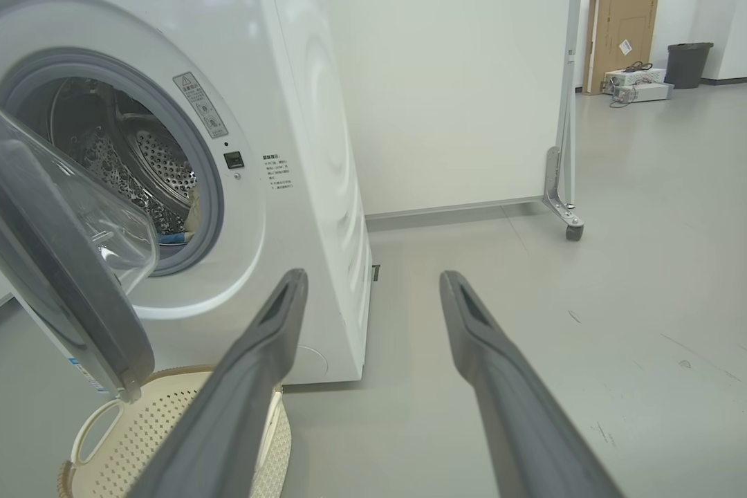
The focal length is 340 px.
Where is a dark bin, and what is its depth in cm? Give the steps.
Location: (687, 54)
Opposite edges: (685, 87), (690, 43)
Apparent size = sqrt((690 - 685)**2 + (87 - 43)**2) = 44 px
Real size ~ 27.4 cm
Distance from the camera = focal length * real size / apparent size = 340 * 27.4 / 44 = 211.7 cm
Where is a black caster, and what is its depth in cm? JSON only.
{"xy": [573, 230], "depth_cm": 91.2}
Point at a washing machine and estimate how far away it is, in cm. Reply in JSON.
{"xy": [180, 92], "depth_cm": 38.3}
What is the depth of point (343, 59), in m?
0.855
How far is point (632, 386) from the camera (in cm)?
54.5
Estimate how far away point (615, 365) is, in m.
0.583
